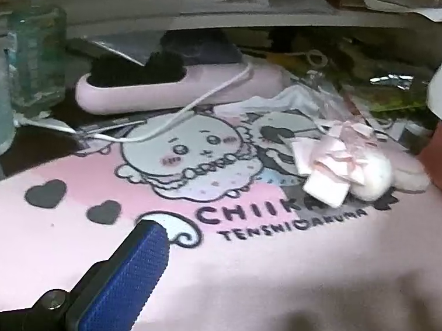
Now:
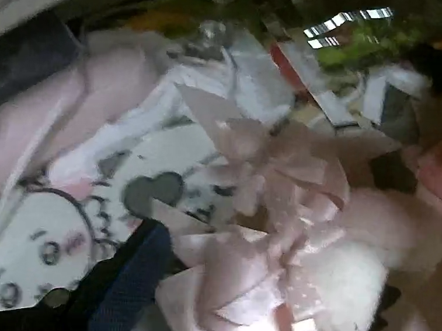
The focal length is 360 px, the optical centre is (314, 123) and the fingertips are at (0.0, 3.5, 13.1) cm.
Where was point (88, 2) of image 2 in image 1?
[239, 37]
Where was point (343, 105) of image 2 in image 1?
[380, 126]
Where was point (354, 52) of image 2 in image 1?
[390, 107]
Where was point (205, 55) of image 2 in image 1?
[310, 86]
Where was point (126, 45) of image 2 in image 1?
[271, 65]
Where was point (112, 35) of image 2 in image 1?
[257, 59]
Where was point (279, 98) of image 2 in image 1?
[345, 118]
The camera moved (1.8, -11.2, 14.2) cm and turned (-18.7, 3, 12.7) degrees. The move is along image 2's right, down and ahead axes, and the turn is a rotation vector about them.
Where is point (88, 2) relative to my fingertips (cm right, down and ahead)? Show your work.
Match in image 1: (239, 37)
Lens distortion: too large to triangulate
Depth ~ 20.3 cm
Right of the camera ~ -15.6 cm
Down from the camera ~ -8.4 cm
Offset = (right, down, depth) - fingertips = (-15.6, -8.4, 20.3) - (0.0, 3.5, 13.1) = (-15.6, -11.9, 7.2) cm
Is that point where the fingertips would close? no
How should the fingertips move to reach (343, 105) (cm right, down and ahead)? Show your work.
Match in image 1: (380, 126)
Lens distortion: small
With the camera's turn undone = (380, 126) rotated by (18.7, -3, -12.7) degrees = (349, -8)
Disparity in y = -8 - 105 = -113 px
Pixels from centre = -8 - 123 = -131 px
Depth = (focal length * move down - pixels from centre * move ahead) / disparity = (360 * (-11.2) - (-131) * 14.2) / (-113) = (-4032 - (-1860.2)) / (-113) = -2171.8 / (-113) = 19.2 cm
Right of the camera = (x - centre x) * depth / focal length = (343 - 314) * 19.2 / 360 = 1.5 cm
Down from the camera = (y - centre y) * depth / focal length = (105 - 123) * 19.2 / 360 = -1.0 cm
Offset = (right, down, depth) - fingertips = (1.5, -1.0, 19.2) - (0.0, 3.5, 13.1) = (1.5, -4.5, 6.1) cm
Is that point where the fingertips would close? no
